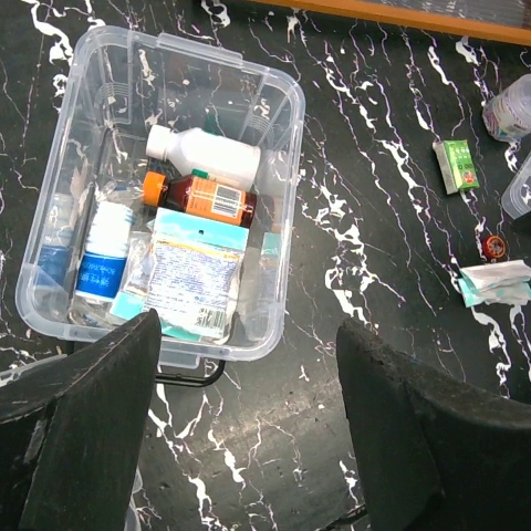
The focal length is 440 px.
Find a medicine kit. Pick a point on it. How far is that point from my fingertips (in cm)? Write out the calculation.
Where the fingertips would meet: pixel (245, 323), depth ≈ 14.9 cm
Medicine kit: pixel (283, 102), depth ≈ 33.4 cm
Ahead = object depth - fingertip depth = 33.4 - 14.9 = 18.5 cm
Right of the fingertips ≈ 2.7 cm
Down from the fingertips ≈ -14.7 cm
Straight-line distance = √(ahead² + right² + down²) = √(18.5² + 2.7² + (-14.7)²) = 23.8 cm
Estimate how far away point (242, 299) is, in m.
0.399
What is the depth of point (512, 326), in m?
0.476
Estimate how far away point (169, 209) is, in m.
0.365
